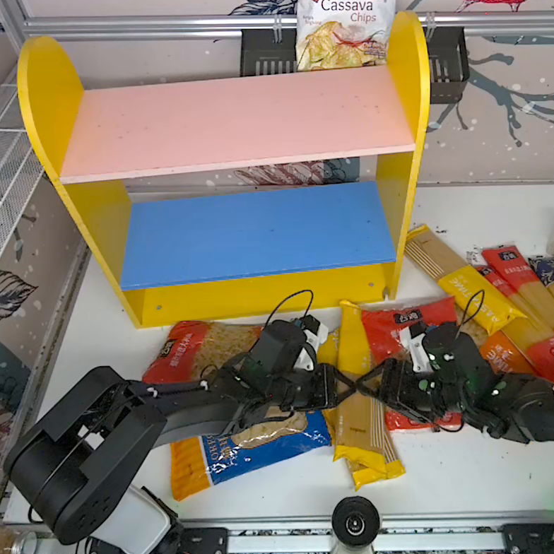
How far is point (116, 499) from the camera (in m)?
0.47
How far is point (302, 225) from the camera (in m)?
0.97
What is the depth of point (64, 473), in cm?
44.2
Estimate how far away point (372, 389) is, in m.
0.80
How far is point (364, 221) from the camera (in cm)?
97.4
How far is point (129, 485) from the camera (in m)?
0.47
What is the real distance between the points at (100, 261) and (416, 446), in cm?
59.8
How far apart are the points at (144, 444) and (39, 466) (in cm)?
9.1
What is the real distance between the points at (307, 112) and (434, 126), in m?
0.49
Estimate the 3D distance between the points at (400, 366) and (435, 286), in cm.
28.4
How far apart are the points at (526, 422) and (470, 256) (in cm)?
52.5
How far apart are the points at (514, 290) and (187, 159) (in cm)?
66.7
